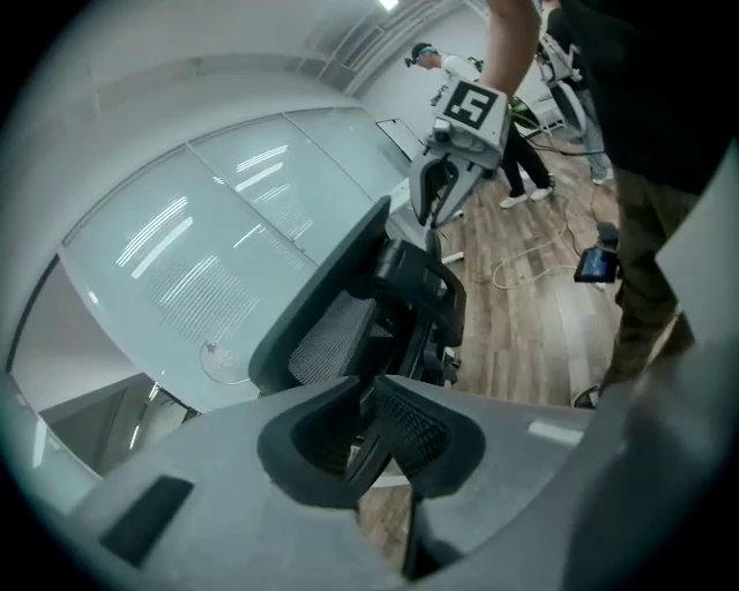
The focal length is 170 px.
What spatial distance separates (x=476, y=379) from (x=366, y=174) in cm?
221.5

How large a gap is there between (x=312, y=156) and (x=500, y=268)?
191.3 cm

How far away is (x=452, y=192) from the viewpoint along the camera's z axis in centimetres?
19.3

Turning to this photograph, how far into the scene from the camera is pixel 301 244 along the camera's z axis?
1157 millimetres

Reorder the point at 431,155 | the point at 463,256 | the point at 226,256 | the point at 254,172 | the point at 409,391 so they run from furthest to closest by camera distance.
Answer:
1. the point at 463,256
2. the point at 254,172
3. the point at 226,256
4. the point at 431,155
5. the point at 409,391

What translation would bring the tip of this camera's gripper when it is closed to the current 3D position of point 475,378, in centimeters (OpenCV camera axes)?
(57.9, 41.8, 72.6)

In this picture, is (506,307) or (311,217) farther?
(311,217)

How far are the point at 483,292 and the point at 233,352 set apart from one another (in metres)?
1.625

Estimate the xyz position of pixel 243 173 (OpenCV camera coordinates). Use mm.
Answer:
(-912, -866, 937)

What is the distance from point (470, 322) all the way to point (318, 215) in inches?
54.42

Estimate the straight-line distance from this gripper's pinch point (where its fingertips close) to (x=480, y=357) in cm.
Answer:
104.8

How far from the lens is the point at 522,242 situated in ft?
3.590

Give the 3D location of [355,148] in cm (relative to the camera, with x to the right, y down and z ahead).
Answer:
(-19.1, -183.6, 181.3)

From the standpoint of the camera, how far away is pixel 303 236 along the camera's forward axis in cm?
117.3

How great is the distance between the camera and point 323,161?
144.0 cm

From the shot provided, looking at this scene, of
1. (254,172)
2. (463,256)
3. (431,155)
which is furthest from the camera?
(463,256)

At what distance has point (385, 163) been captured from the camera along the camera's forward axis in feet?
7.116

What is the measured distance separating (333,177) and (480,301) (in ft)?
5.510

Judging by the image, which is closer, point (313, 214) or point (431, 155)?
point (431, 155)

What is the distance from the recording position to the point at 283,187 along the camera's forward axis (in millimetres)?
1132

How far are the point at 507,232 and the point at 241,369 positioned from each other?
2.178m

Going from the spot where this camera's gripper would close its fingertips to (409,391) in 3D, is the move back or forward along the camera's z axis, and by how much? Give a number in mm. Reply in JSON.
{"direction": "back", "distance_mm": 32}

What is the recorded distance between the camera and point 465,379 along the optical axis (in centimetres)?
86.8

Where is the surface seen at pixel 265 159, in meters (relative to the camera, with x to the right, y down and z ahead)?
(-0.836, -1.069, 1.056)

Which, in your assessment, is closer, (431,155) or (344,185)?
(431,155)

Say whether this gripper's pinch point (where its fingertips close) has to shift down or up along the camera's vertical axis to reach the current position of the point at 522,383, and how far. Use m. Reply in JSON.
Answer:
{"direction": "down", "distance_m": 0.386}

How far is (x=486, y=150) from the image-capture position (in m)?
0.155
